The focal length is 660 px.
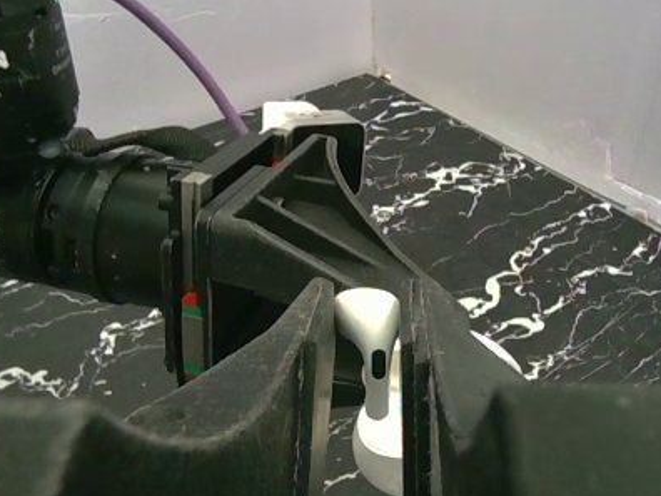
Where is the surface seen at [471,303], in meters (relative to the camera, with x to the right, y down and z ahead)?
(0.109, 0.042, 0.501)

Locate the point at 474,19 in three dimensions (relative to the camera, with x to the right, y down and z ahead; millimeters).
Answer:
(157, -250, 693)

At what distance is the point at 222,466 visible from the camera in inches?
1.85

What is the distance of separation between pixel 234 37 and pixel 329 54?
138 millimetres

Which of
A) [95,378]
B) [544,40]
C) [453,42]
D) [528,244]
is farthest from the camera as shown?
[453,42]

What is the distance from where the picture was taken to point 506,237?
1.846ft

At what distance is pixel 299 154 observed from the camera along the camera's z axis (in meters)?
0.26

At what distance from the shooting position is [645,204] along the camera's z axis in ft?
1.93

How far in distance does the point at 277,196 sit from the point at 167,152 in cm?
5.4

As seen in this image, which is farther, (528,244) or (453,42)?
(453,42)

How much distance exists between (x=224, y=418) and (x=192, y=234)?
13.8 centimetres

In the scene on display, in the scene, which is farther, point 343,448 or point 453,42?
point 453,42

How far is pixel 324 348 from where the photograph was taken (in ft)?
0.36

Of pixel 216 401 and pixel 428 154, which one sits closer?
pixel 216 401

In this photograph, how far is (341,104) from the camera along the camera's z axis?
0.77 m

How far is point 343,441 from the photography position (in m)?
0.41

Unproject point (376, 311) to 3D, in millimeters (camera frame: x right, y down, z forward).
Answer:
(11, 14, 150)

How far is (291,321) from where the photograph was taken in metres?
0.12

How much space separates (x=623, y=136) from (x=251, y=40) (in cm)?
42.8

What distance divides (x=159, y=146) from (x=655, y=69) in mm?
464

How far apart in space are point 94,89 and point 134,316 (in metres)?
0.30

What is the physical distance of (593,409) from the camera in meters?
0.03

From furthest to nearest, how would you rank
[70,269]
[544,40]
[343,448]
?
[544,40] → [343,448] → [70,269]
